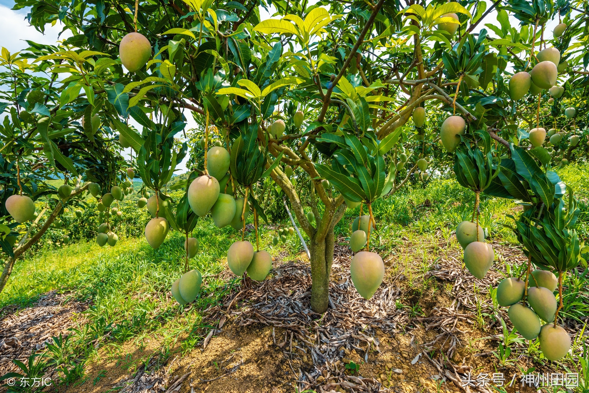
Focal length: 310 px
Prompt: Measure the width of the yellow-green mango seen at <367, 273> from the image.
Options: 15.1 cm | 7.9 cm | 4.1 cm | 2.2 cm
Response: 7.9 cm

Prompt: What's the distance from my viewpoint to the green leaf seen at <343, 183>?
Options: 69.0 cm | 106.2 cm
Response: 69.0 cm

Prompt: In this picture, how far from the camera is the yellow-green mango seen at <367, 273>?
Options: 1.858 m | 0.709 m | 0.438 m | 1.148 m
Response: 0.709 m

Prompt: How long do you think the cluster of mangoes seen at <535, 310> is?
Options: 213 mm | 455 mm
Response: 213 mm

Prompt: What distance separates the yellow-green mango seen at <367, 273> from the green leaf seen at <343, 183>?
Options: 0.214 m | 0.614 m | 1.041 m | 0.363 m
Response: 0.214 m

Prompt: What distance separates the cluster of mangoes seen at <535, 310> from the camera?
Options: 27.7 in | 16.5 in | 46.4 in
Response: 27.7 in

